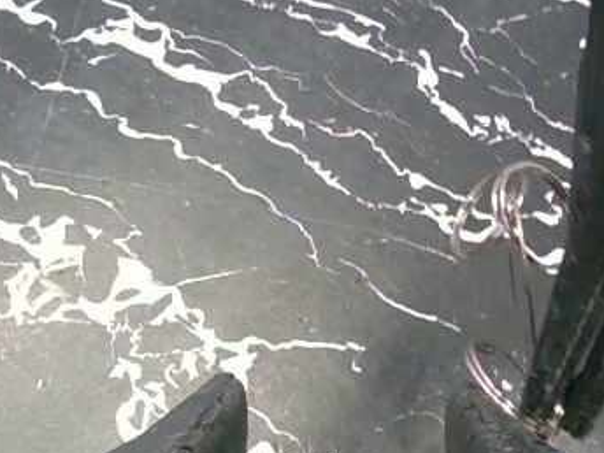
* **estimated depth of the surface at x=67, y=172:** 30cm
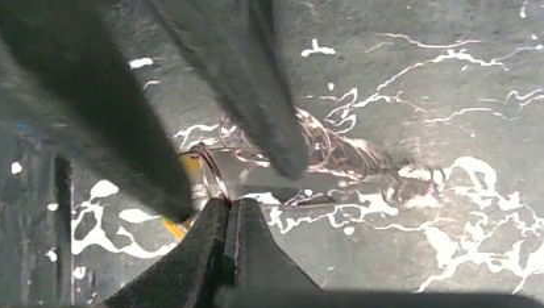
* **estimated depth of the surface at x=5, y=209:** 31cm
